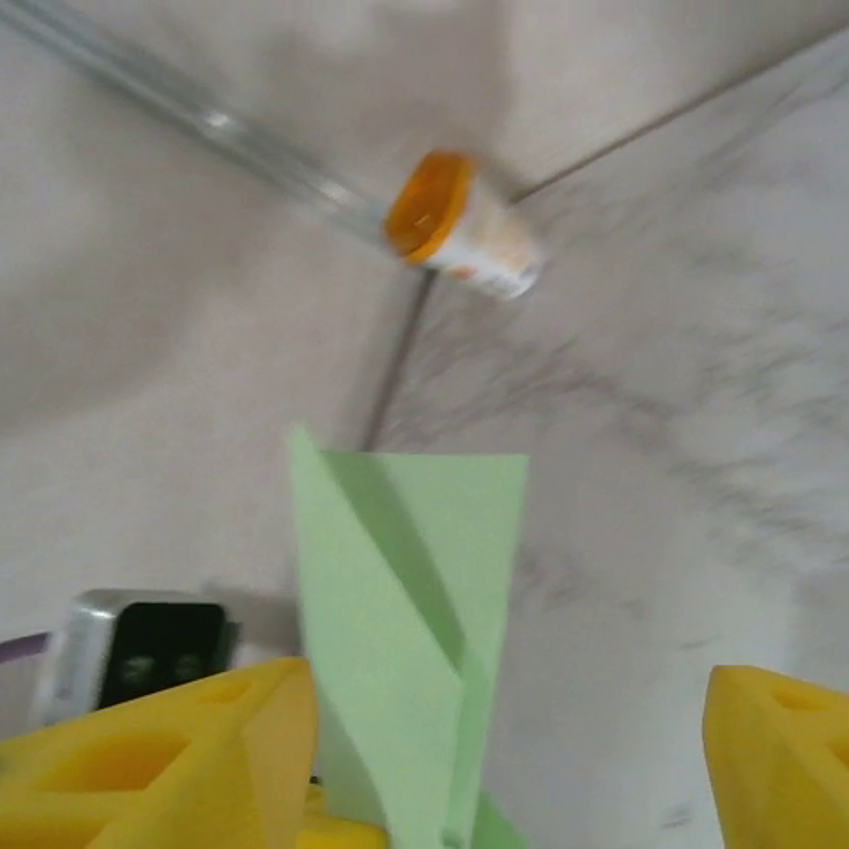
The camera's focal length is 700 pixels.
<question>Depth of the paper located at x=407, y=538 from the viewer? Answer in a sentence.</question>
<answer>The depth is 19.5 cm.</answer>
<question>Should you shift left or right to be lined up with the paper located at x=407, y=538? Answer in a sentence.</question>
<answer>For the paper located at x=407, y=538, it's left.</answer>
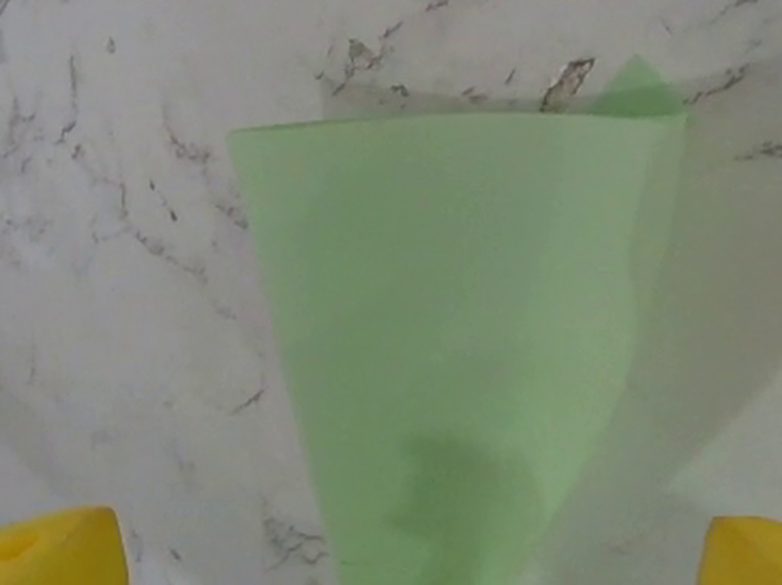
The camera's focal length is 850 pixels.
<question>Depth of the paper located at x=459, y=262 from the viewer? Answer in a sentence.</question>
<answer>The depth is 14.7 cm.</answer>
